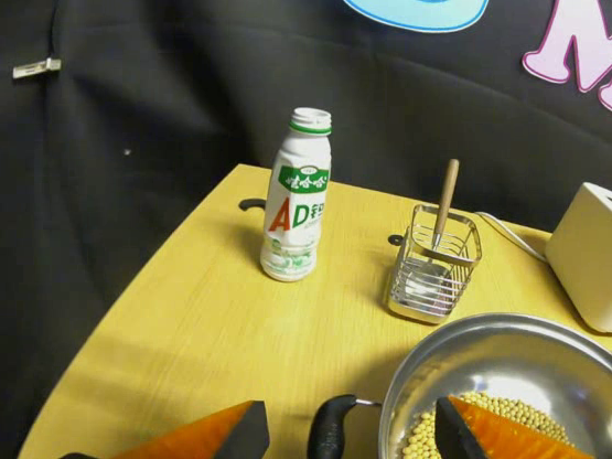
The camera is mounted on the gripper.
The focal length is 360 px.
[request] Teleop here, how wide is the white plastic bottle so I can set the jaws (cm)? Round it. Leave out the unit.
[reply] 5
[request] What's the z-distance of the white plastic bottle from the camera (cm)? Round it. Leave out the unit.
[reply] 32
